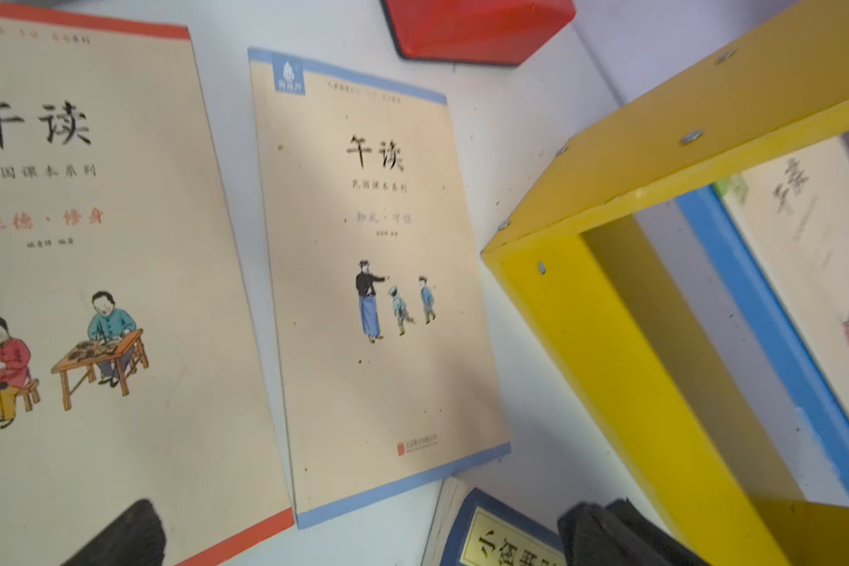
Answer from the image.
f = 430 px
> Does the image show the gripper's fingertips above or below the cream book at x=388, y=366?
below
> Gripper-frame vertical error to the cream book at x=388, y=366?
3 inches down
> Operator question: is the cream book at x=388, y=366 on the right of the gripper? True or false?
true
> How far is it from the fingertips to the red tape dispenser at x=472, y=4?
about 13 inches
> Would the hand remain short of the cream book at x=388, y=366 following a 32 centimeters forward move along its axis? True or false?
false
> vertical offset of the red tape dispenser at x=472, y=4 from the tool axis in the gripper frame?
4 inches up
